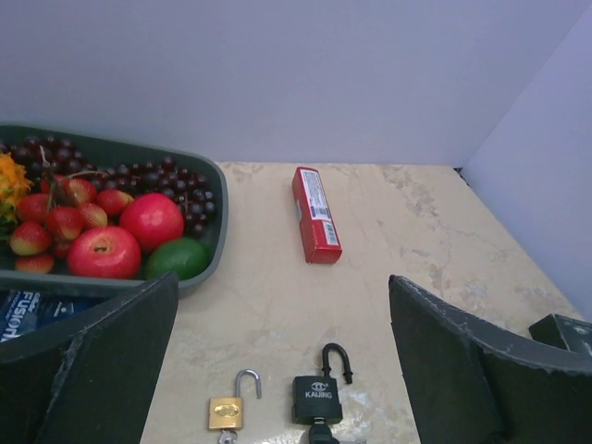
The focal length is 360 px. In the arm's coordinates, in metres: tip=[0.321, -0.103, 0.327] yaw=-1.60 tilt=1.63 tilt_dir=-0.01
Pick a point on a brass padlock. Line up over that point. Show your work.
Brass padlock: pixel (226, 412)
Going straight down, the gripper lands: below the picture
Gap right in the picture ≈ 0.012 m
Gap up in the picture ≈ 0.047 m
Picture right, in the arm's axes = (cos(yaw), sin(yaw)) = (cos(-1.60), sin(-1.60)) = (-0.029, -1.000)
Picture up, in the arm's axes = (-sin(yaw), cos(yaw)) = (1.000, -0.029)
Move = gap right × picture right + gap up × picture up = 0.012 × (-0.029, -1.000) + 0.047 × (1.000, -0.029) = (0.047, -0.013) m
Goal = tip + move = (0.321, -0.103) + (0.047, -0.013) = (0.368, -0.116) m
Length of the move = √(0.047² + (-0.013)²) = 0.049 m
Lined up already (within 0.02 m)? 0.049 ≥ 0.02, so no
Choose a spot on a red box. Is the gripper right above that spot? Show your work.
Red box: pixel (314, 215)
Going straight down, the gripper lands: below the picture
Gap right in the picture ≈ 0.109 m
Gap up in the picture ≈ 0.344 m
Picture right, in the arm's axes = (cos(yaw), sin(yaw)) = (cos(-1.60), sin(-1.60)) = (-0.029, -1.000)
Picture up, in the arm's axes = (-sin(yaw), cos(yaw)) = (1.000, -0.029)
Move = gap right × picture right + gap up × picture up = 0.109 × (-0.029, -1.000) + 0.344 × (1.000, -0.029) = (0.341, -0.119) m
Goal = tip + move = (0.321, -0.103) + (0.341, -0.119) = (0.662, -0.222) m
Length of the move = √(0.341² + (-0.119)²) = 0.361 m
Lined up (within 0.02 m)? 0.361 ≥ 0.02, so no
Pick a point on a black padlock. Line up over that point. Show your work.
Black padlock: pixel (316, 400)
Going straight down, the gripper lands: below the picture
Gap right in the picture ≈ 0.111 m
Gap up in the picture ≈ 0.063 m
Picture right, in the arm's axes = (cos(yaw), sin(yaw)) = (cos(-1.60), sin(-1.60)) = (-0.029, -1.000)
Picture up, in the arm's axes = (-sin(yaw), cos(yaw)) = (1.000, -0.029)
Move = gap right × picture right + gap up × picture up = 0.111 × (-0.029, -1.000) + 0.063 × (1.000, -0.029) = (0.060, -0.113) m
Goal = tip + move = (0.321, -0.103) + (0.060, -0.113) = (0.381, -0.216) m
Length of the move = √(0.060² + (-0.113)²) = 0.128 m
Lined up already (within 0.02 m)? 0.128 ≥ 0.02, so no
